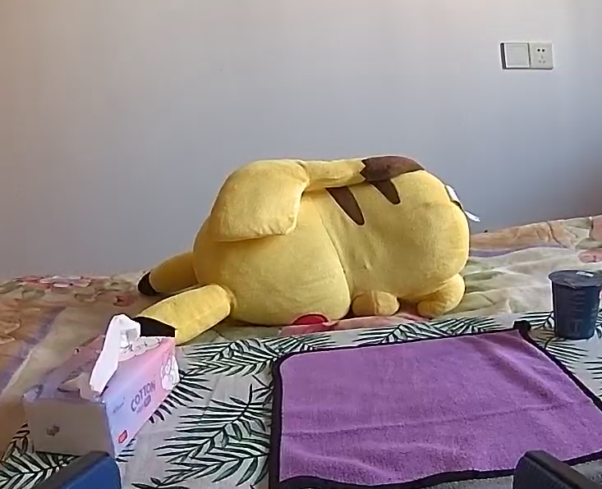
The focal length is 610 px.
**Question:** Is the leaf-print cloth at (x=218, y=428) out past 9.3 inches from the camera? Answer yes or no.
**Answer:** yes

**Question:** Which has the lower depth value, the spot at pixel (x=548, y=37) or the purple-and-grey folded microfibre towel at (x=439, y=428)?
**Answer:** purple-and-grey folded microfibre towel at (x=439, y=428)

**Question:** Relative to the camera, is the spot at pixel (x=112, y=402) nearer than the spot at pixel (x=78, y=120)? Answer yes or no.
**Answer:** yes

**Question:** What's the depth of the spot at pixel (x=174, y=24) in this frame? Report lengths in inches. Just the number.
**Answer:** 70.2

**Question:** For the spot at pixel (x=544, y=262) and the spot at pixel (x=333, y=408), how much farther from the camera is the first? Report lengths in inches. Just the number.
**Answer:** 19.0

